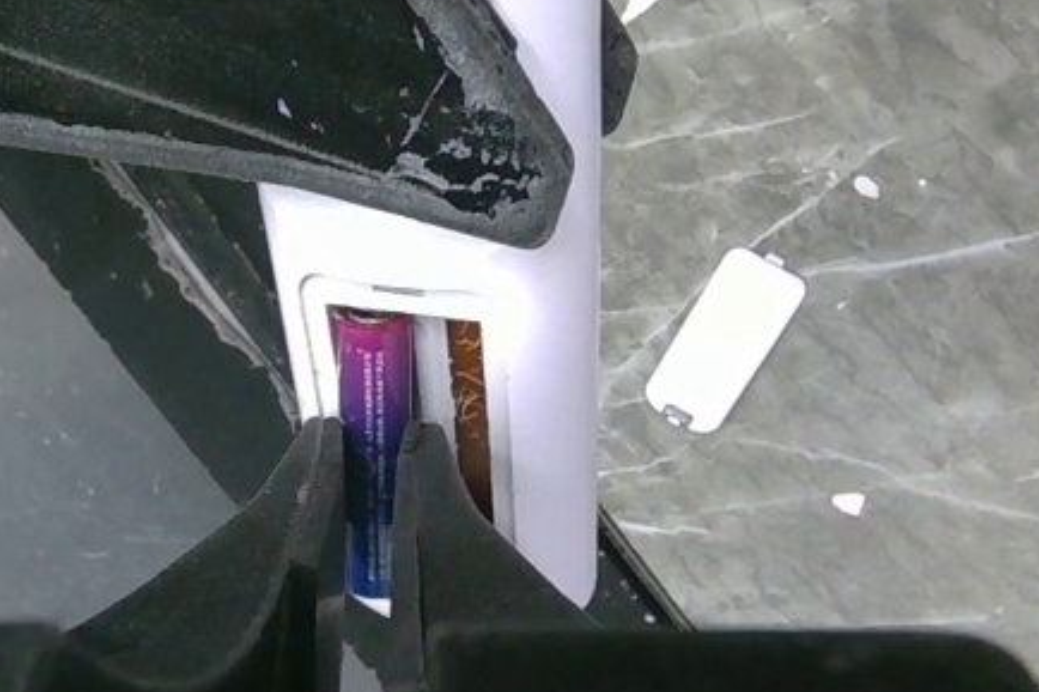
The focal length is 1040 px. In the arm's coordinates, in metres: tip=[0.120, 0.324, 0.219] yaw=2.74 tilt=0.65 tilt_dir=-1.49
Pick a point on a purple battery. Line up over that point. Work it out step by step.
Purple battery: at (372, 336)
Going straight down, the gripper lands at: (617, 180)
Gap right in the image ≈ 0.002 m
Gap up in the image ≈ 0.017 m (measured parallel to the ground, though from here the point appears below the landing spot)
Image right, in the arm's axes = (cos(yaw), sin(yaw)) = (cos(2.74), sin(2.74)) = (-0.920, 0.391)
Image up, in the arm's axes = (-sin(yaw), cos(yaw)) = (-0.391, -0.920)
Move = gap right * image right + gap up * image up = 0.002 * (-0.920, 0.391) + 0.017 * (-0.391, -0.920) = (-0.008, -0.015) m
Target = tip + move = (0.120, 0.324) + (-0.008, -0.015) = (0.112, 0.309) m
Distance to move = sqrt((-0.008)^2 + (-0.015)^2) = 0.017 m
Lined up before moving (within 0.02 m)? 0.017 < 0.02, so yes
